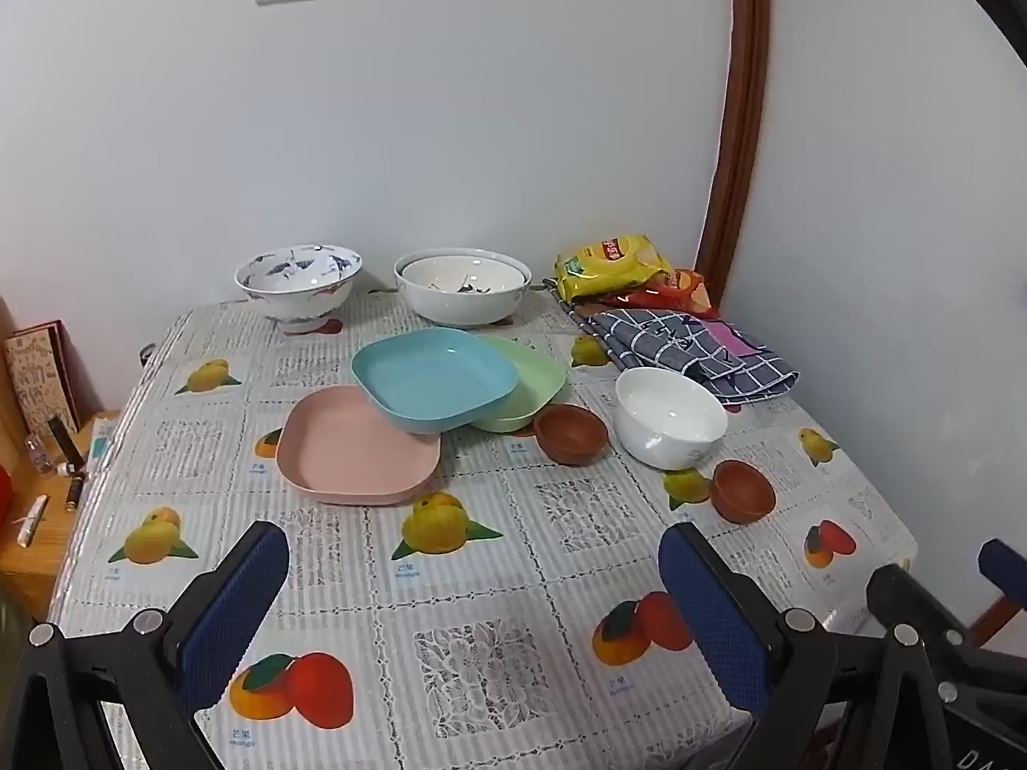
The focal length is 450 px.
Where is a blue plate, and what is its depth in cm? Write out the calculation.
Location: (436, 377)
Edge pixels: (369, 395), (509, 361)
Size in the image = sqrt((509 - 369)^2 + (395 - 361)^2) = 144 px
Actual size ≈ 14.1 cm
Distance = focal length * actual size / size in the image = 450 * 14.1 / 144 = 44.1 cm
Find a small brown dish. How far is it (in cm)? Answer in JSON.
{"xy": [572, 436], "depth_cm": 43.2}
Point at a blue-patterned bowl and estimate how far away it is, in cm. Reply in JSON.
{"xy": [302, 292], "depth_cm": 50.4}
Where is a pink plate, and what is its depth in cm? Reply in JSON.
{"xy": [339, 449], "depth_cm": 40.1}
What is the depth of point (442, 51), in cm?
51.2
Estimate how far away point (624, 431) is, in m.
0.404
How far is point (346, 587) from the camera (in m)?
0.292
